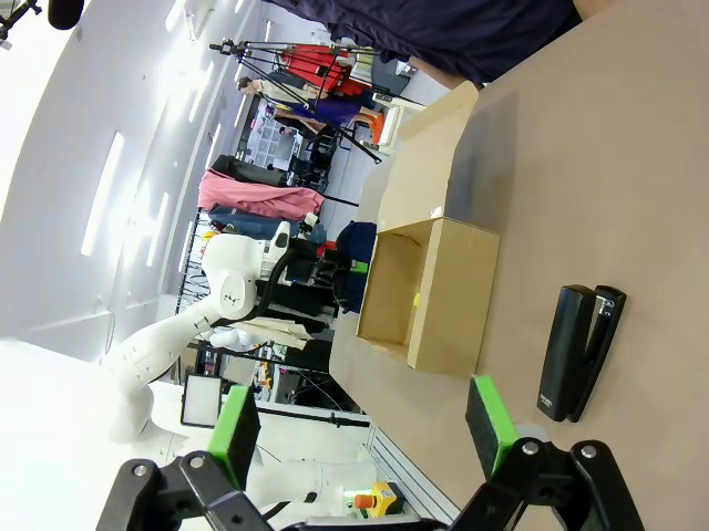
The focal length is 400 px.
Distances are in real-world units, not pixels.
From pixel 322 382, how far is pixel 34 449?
254.1cm

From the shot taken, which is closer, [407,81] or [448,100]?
[448,100]

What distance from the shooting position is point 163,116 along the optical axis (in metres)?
4.159

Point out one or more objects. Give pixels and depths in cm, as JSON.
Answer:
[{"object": "box", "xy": [453, 299], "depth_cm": 45.7}]

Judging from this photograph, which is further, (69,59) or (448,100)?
(69,59)

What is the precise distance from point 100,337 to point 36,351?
2.070 meters

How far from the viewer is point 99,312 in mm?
3508

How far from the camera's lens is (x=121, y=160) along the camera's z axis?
326.2 cm

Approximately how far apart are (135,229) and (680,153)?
16.154 ft

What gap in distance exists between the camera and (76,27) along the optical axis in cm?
167.3

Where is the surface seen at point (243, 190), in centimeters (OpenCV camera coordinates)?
(-63.0, -47.0, 216.3)

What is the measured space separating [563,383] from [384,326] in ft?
1.353

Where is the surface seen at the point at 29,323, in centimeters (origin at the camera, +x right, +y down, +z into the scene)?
(-221.9, 33.5, 207.2)

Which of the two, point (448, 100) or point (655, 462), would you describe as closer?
point (655, 462)

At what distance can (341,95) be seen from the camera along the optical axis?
4032mm

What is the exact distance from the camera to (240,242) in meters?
0.811

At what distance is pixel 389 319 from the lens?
0.683 metres

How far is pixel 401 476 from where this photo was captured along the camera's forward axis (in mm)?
845
